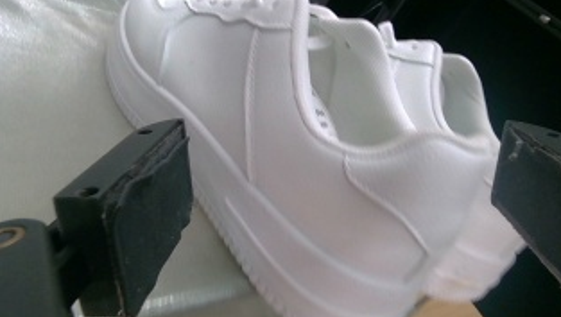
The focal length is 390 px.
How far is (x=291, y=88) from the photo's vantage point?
15.4cm

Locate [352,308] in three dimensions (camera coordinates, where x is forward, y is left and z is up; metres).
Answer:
(0.151, -0.028, -0.059)

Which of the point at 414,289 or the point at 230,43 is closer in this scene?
the point at 414,289

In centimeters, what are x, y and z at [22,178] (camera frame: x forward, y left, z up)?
(17.1, 10.6, -0.8)

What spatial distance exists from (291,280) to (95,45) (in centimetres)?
20.1

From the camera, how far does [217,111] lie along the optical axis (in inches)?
7.14

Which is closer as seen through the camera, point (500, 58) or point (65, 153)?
point (65, 153)

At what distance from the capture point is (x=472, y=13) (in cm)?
113.5

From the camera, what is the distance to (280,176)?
0.518 ft

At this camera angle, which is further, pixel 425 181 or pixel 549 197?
pixel 425 181

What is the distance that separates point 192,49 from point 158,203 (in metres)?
0.133

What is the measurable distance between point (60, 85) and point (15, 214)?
89 mm

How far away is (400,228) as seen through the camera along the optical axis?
0.139 meters

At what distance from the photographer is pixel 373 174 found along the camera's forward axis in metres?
0.137

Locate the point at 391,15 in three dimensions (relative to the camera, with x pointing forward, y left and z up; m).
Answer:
(1.248, -0.370, 0.477)

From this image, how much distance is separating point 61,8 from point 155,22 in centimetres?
9.4

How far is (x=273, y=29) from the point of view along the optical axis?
16.1 centimetres

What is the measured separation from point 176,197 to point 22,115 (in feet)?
0.467

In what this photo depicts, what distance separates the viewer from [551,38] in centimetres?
99.3

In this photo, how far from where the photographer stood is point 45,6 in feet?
0.866

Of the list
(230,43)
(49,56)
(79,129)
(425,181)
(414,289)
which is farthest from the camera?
(49,56)

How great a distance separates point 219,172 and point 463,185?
4.06 inches

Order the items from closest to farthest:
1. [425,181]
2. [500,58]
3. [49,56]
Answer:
[425,181], [49,56], [500,58]
